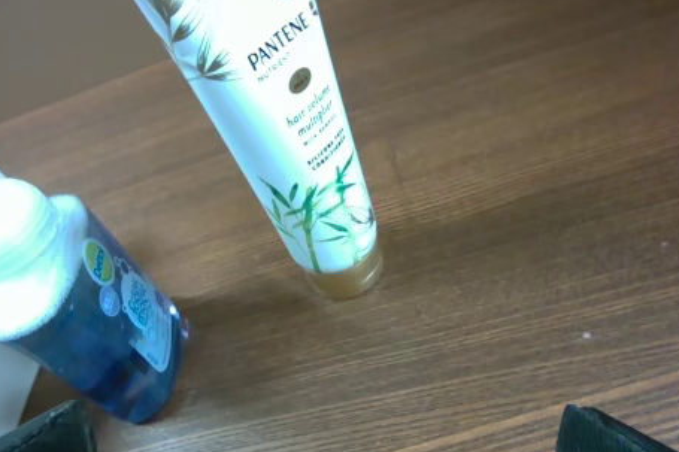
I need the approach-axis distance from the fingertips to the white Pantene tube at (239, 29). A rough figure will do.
4 inches
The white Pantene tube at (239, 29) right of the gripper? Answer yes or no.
No
